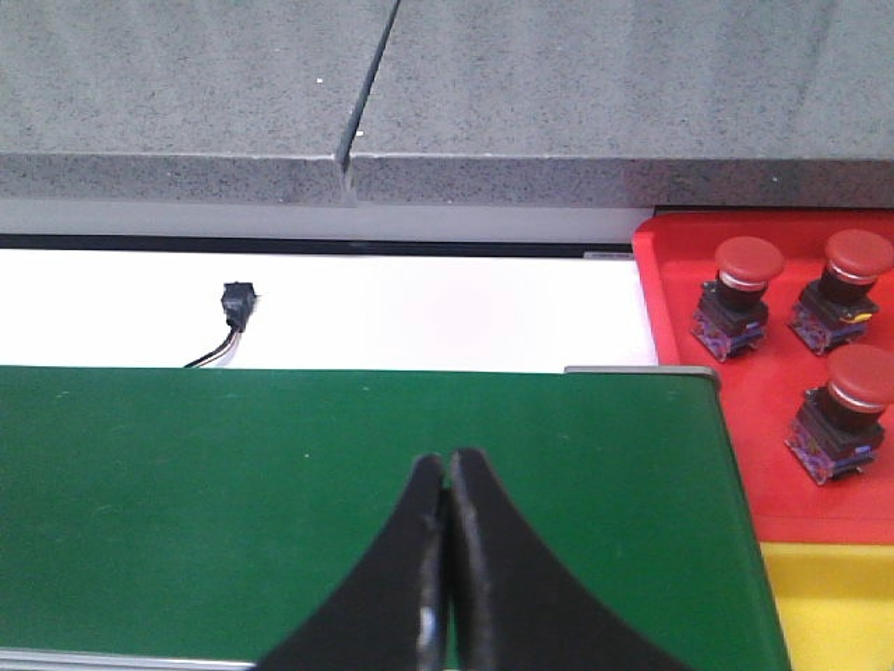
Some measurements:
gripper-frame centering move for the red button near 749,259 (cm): 17.2 to the right and 3.7 down
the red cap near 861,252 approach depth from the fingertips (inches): 11.5
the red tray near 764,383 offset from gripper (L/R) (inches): 7.7 to the right
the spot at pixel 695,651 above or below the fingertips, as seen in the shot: below
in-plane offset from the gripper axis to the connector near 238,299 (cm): 15.1 to the left and 8.7 down
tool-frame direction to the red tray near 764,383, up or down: down
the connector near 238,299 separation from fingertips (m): 0.403
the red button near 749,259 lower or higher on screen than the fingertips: higher
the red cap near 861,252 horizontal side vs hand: right
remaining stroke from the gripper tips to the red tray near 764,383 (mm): 294
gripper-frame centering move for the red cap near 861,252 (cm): 23.6 to the right and 3.3 down
